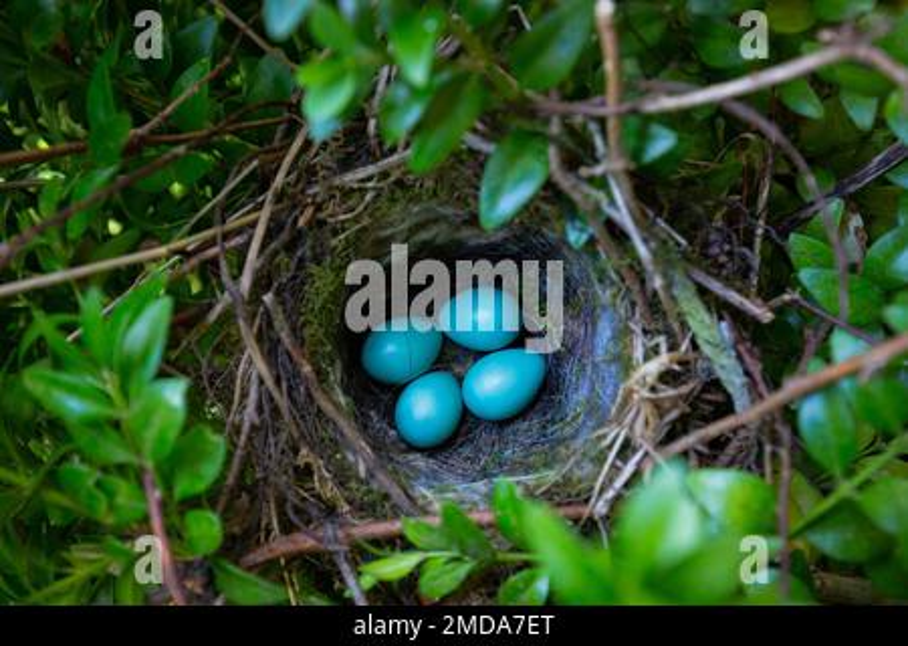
The blue egg at pixel (503, 384) width? Round it.

2 centimetres

From the camera's point of view, is the brown stick at pixel (370, 535) or the blue egg at pixel (503, 384) farther away?

The blue egg

Measure the straight-line distance from the green leaf at pixel (513, 178) to the brown stick at pixel (370, 535). Round it.

11 centimetres

The green leaf at pixel (513, 178): how long? Round it.

3 centimetres

